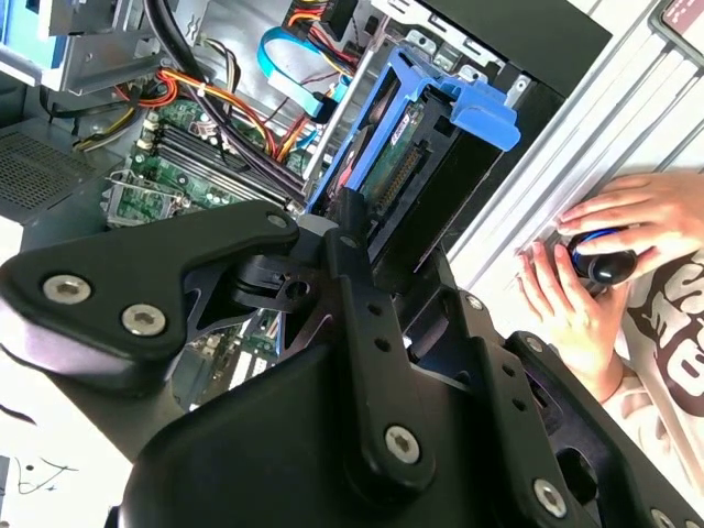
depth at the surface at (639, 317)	26 in
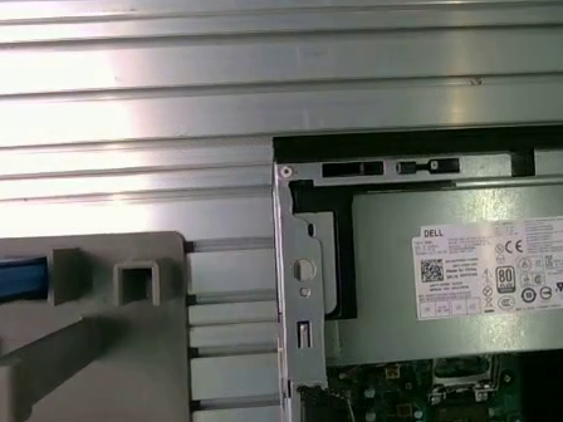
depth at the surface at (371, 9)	15 in
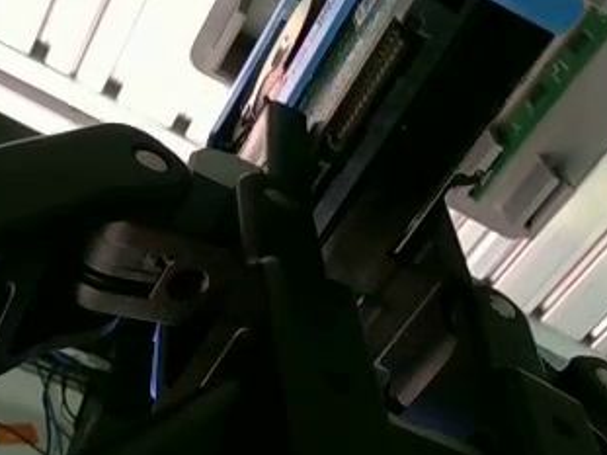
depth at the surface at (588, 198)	17 in
